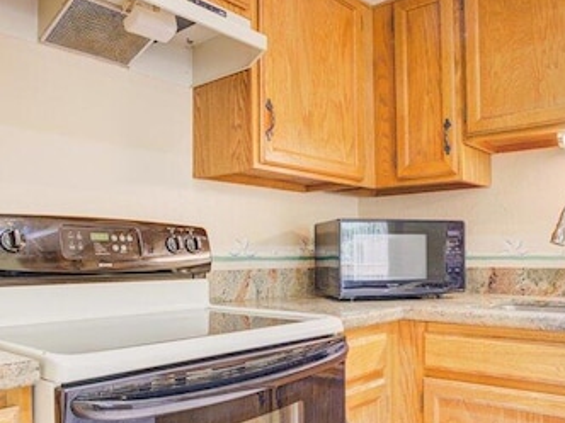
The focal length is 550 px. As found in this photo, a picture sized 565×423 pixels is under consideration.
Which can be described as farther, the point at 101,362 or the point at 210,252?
the point at 210,252

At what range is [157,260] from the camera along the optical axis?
1.65 meters

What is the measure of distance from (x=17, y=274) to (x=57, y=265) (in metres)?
0.09

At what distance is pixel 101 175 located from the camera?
170cm

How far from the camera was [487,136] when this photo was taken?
1.96 m

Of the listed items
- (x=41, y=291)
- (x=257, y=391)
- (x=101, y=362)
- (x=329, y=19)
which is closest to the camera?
(x=101, y=362)

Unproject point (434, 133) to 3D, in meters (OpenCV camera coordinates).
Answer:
(0.58, -0.29, 2.08)

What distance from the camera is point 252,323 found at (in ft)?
4.45

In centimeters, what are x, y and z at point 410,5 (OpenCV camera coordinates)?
(51, -80, 219)

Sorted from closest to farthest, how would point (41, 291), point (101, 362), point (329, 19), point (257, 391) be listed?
point (101, 362) → point (257, 391) → point (41, 291) → point (329, 19)

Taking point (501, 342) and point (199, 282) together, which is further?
point (199, 282)

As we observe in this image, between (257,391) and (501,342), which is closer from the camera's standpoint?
(257,391)

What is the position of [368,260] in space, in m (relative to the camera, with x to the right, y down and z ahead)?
(0.30, 0.17, 1.87)

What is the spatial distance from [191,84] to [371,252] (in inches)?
32.7

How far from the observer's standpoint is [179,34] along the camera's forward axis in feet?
5.77

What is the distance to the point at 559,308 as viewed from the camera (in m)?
1.71

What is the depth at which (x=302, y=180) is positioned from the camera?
6.92ft

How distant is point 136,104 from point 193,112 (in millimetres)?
213

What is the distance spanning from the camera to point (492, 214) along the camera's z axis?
2159mm

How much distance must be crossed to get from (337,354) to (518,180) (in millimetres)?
1192

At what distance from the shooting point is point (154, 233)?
5.46 ft

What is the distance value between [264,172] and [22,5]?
2.58 feet

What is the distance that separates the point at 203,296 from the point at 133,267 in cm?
28
